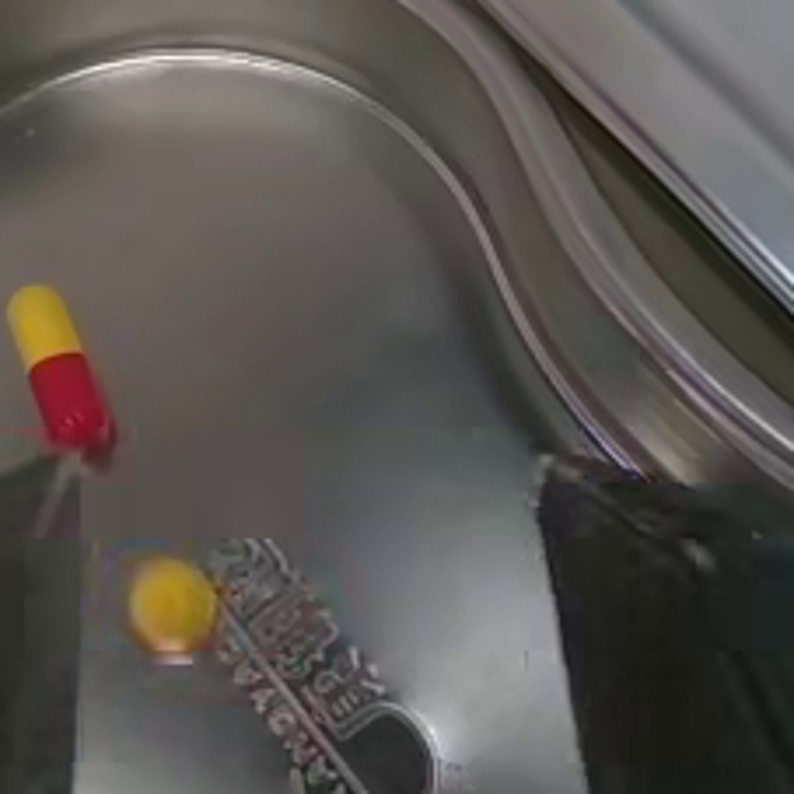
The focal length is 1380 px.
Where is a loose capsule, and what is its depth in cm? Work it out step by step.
Position in the image: (176, 606)
Endpoints: (173, 557), (173, 662)
Span in pixels = 662 - 557 = 105 px
Real span ≈ 1.2 cm
Depth = focal length * real span / span in pixels = 1380 * 1.2 / 105 = 15.8 cm
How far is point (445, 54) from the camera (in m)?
0.154
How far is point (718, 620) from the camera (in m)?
0.070
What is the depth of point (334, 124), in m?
0.169
